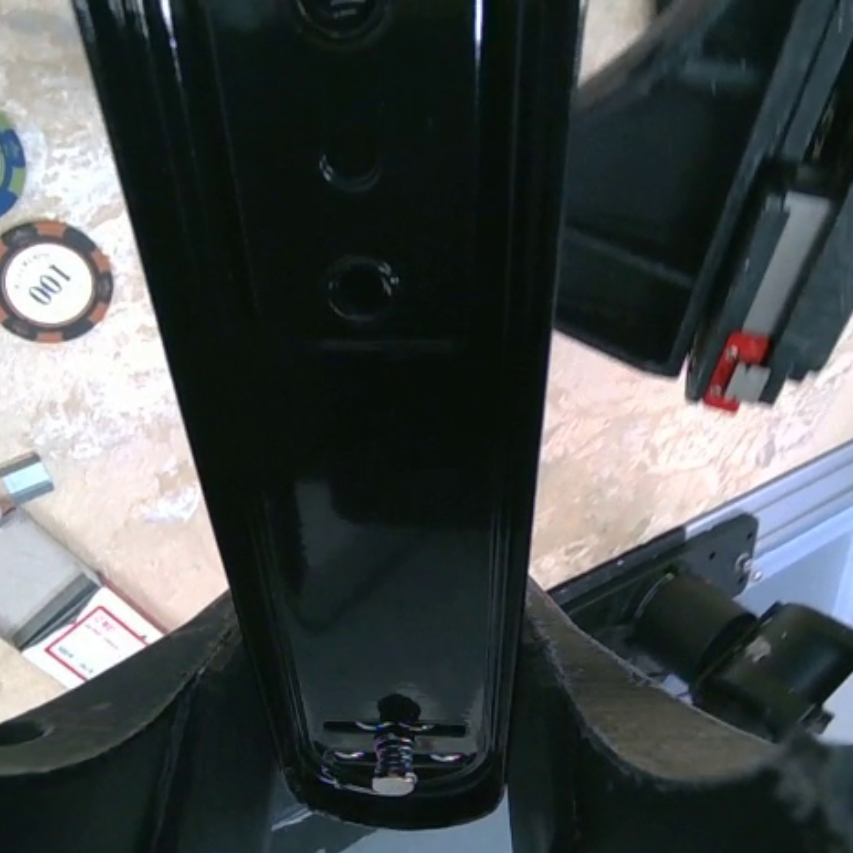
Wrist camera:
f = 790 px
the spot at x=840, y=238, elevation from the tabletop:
204 mm
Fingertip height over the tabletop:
177 mm
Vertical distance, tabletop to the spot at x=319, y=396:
215 mm
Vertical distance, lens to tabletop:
282 mm
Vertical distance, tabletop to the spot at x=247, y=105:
217 mm
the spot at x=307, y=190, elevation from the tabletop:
219 mm
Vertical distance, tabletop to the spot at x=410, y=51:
225 mm
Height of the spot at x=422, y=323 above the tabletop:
222 mm
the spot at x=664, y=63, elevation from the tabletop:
170 mm
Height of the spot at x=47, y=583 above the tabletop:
0 mm
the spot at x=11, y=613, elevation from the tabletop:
0 mm
